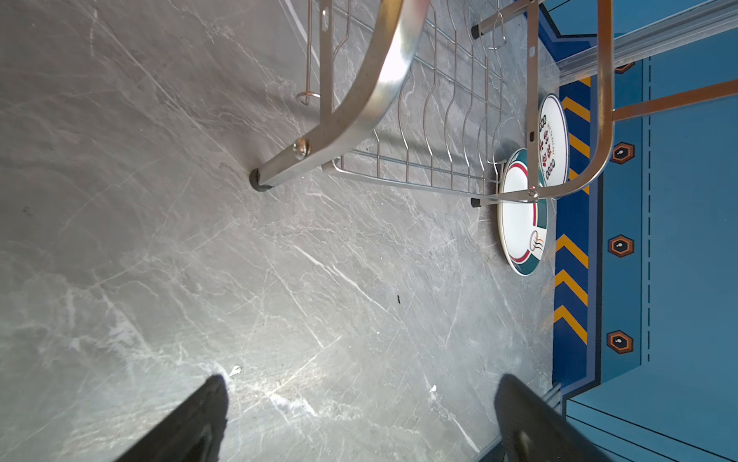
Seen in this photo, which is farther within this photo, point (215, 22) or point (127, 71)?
point (215, 22)

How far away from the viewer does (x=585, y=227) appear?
0.674 metres

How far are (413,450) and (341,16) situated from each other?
430mm

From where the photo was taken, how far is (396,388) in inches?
11.78

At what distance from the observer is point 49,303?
134 millimetres

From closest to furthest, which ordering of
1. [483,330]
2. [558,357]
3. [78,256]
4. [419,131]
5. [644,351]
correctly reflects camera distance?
[78,256] < [419,131] < [483,330] < [644,351] < [558,357]

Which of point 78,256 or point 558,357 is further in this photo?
point 558,357

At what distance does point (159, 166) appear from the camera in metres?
0.163

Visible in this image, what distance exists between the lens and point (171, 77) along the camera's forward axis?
0.549ft

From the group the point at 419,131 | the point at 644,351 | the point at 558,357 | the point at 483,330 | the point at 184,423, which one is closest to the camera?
the point at 184,423

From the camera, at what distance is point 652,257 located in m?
0.592

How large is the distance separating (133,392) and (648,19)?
0.968m

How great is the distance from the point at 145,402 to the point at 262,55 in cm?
22.6

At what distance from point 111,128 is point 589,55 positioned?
2.987 feet

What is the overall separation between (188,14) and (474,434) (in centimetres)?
54.2

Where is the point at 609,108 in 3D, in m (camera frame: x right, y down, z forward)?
(0.250, -0.119, 0.294)

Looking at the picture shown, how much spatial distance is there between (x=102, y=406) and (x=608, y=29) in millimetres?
503

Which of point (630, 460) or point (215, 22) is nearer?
point (215, 22)

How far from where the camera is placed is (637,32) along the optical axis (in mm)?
610

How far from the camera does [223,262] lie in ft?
0.610

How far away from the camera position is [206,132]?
180 mm

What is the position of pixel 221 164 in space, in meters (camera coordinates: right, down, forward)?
(-0.100, -0.042, 0.186)

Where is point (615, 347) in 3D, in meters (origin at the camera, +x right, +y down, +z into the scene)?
(0.543, 0.240, 0.621)
